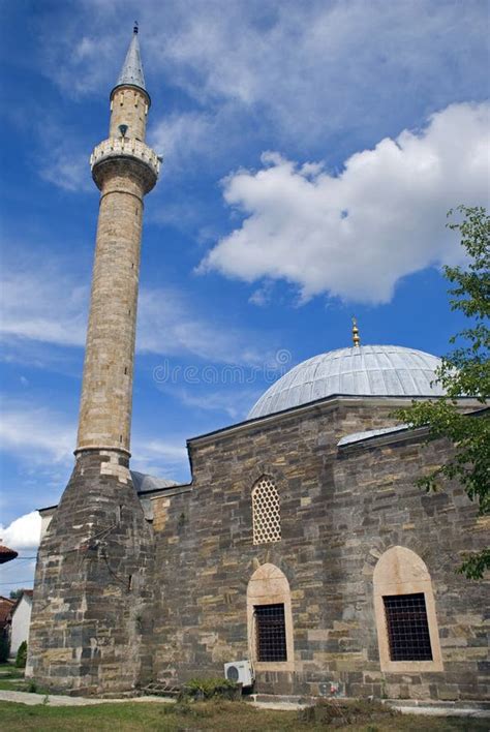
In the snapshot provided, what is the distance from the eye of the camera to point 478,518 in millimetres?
8312

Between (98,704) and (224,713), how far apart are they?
2471 millimetres

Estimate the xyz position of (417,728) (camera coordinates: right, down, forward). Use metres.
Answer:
(1.93, 4.06, 6.57)

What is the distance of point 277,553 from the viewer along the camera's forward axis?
1034 centimetres

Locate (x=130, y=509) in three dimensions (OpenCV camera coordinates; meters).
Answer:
(-2.40, 3.01, 12.35)

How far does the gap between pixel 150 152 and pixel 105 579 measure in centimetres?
1079

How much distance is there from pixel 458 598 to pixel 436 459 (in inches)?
77.7

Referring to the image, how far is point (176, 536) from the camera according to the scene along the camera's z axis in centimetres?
1218

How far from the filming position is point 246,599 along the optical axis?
10.5 meters

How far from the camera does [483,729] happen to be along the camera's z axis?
6344 mm

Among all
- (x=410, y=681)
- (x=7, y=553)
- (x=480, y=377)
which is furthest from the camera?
(x=7, y=553)

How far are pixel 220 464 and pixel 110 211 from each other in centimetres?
726

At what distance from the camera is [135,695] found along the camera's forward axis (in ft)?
35.3

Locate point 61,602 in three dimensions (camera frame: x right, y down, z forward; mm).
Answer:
(-3482, 4482, 11133)

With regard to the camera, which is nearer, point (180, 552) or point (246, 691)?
point (246, 691)

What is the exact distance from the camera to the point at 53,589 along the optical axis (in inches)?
448

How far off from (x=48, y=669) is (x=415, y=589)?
270 inches

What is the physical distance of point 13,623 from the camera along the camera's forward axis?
25.7m

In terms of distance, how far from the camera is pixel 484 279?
6.48 metres

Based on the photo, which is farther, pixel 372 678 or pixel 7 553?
pixel 7 553

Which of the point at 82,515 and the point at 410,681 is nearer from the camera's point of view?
the point at 410,681

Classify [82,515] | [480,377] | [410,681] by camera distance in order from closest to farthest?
1. [480,377]
2. [410,681]
3. [82,515]

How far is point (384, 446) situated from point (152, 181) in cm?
1006
